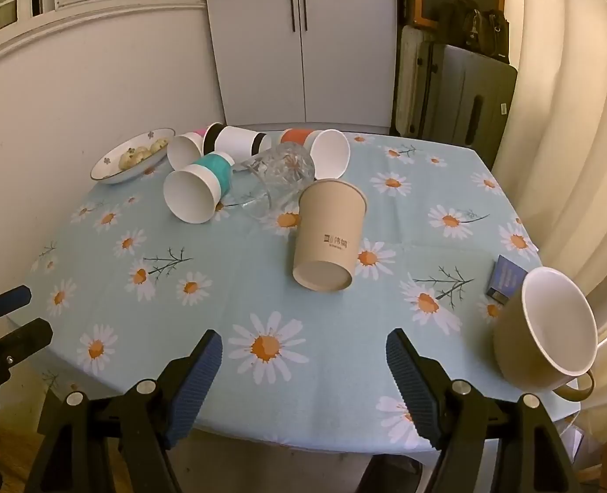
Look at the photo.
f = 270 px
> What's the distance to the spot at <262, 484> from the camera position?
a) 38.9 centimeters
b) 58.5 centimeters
a
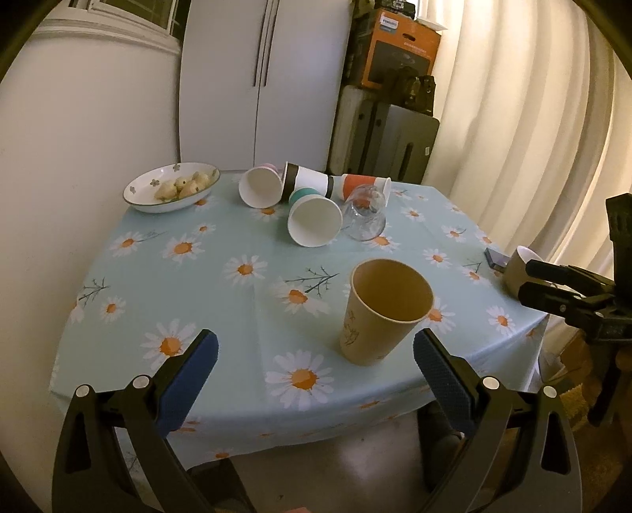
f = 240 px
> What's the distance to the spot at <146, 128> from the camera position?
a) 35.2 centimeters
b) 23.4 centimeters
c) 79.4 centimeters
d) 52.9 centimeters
c
